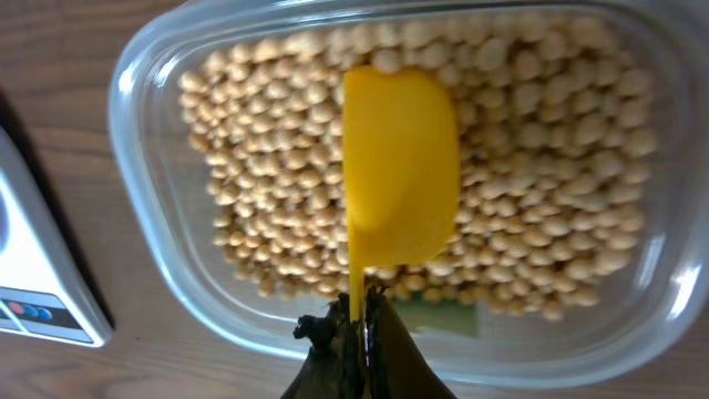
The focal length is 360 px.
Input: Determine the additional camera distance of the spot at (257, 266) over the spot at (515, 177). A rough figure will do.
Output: 4 cm
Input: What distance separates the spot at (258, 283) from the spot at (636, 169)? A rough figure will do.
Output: 13 cm
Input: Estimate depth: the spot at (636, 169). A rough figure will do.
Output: 9 cm
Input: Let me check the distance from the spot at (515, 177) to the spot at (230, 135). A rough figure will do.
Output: 9 cm
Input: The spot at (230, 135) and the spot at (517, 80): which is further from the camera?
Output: the spot at (230, 135)
